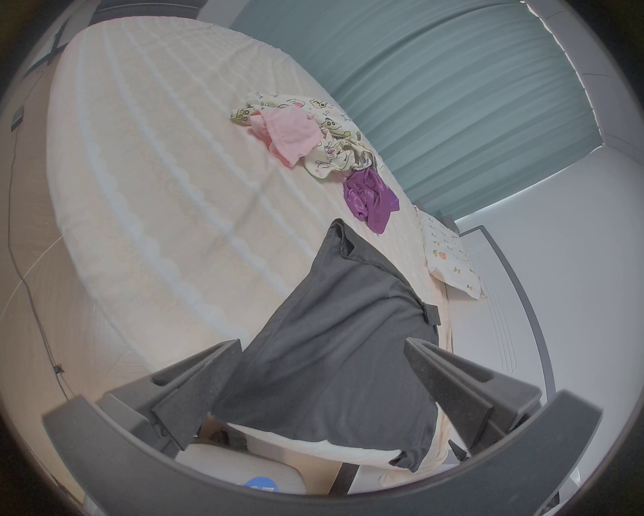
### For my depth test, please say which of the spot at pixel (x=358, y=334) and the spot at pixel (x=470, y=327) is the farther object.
The spot at pixel (x=470, y=327)

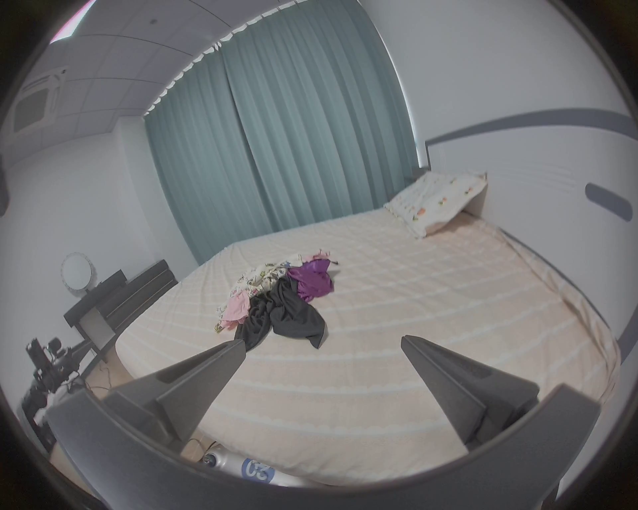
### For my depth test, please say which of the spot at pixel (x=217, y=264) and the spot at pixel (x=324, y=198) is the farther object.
The spot at pixel (x=324, y=198)

